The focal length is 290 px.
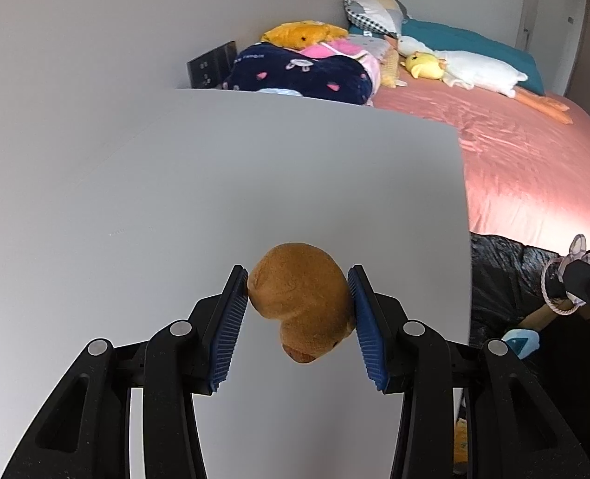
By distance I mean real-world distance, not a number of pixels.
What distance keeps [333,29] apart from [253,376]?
94.8 cm

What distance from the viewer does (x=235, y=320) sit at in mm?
97

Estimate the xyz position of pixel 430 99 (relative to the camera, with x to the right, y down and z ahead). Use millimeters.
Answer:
(563, -570, 989)

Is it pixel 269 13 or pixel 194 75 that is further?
pixel 269 13

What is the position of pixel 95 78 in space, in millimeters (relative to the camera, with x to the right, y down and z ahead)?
(-297, -227, 295)

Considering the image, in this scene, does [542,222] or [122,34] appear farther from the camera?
[542,222]

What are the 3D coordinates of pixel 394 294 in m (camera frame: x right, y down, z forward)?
(0.072, 0.041, 0.197)

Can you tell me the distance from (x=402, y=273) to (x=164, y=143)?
0.320 m

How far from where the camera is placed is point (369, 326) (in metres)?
0.086

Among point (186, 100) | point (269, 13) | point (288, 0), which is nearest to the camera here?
point (186, 100)

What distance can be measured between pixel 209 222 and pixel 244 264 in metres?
0.058

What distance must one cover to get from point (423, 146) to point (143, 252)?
12.77 inches

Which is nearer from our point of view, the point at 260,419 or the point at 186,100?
the point at 260,419

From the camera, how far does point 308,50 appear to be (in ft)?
1.907

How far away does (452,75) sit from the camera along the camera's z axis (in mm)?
1115

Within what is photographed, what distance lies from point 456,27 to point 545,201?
7.599 feet

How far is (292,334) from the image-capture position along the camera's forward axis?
0.101 meters

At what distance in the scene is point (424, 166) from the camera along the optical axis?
28.5cm

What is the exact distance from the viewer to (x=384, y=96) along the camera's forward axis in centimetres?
97.5

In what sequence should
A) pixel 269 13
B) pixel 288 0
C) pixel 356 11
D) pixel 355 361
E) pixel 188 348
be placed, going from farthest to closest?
pixel 356 11, pixel 288 0, pixel 269 13, pixel 355 361, pixel 188 348

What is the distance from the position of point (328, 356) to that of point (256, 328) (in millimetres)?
51

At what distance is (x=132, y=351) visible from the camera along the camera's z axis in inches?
2.93

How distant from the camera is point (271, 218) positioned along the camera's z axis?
246 mm
